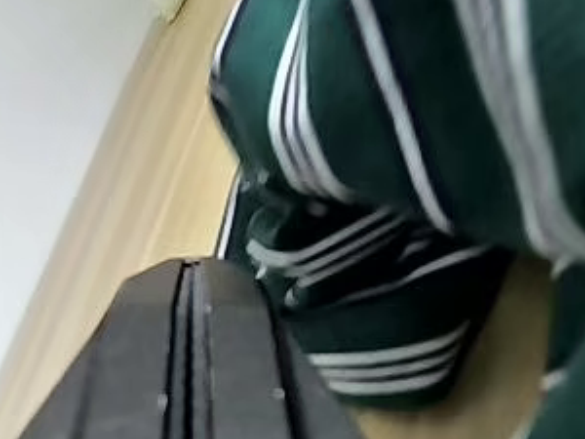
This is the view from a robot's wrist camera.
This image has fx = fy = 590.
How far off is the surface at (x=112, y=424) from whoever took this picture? It's 5.9 centimeters away.
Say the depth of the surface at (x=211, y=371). Looks like 6.6 centimeters.
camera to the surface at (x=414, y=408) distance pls 15.1 centimeters, roughly.
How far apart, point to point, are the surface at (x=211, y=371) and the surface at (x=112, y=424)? I get 1.2 centimeters.
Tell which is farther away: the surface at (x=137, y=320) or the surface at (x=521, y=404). The surface at (x=521, y=404) is deeper.
